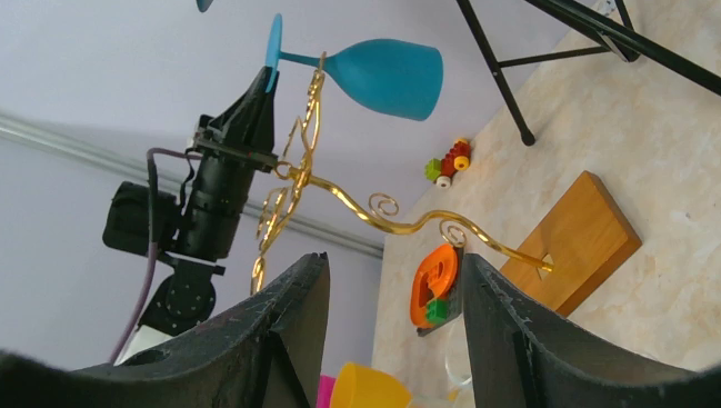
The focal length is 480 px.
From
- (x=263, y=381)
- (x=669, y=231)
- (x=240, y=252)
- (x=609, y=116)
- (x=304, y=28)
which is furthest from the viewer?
(x=240, y=252)

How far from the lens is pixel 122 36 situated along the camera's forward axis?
83.6cm

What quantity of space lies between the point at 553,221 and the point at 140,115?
0.805 metres

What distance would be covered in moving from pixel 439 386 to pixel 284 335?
686 millimetres

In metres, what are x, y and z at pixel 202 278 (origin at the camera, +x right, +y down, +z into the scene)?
(-0.160, 0.076, 0.508)

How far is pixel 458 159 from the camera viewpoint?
0.877m

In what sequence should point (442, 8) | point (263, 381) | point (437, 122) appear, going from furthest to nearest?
point (437, 122)
point (442, 8)
point (263, 381)

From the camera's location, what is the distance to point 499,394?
0.300 ft

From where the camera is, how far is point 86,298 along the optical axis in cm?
91.9

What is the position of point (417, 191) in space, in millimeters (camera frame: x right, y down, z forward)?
(126, -27, 1045)

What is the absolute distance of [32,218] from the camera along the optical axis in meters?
0.958

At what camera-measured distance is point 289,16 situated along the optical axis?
30.11 inches

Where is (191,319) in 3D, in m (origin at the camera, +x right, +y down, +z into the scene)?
(-0.168, 0.116, 0.500)

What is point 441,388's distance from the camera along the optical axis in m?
0.710

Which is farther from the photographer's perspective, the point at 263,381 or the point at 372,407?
the point at 372,407

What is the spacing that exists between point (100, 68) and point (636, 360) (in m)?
1.006

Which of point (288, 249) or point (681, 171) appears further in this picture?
point (288, 249)

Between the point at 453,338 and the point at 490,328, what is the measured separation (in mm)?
658

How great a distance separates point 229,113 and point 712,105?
48.0 centimetres

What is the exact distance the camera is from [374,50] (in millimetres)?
476

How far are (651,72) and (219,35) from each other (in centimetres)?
64.7

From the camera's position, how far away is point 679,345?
376 mm

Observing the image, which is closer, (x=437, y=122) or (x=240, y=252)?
(x=437, y=122)
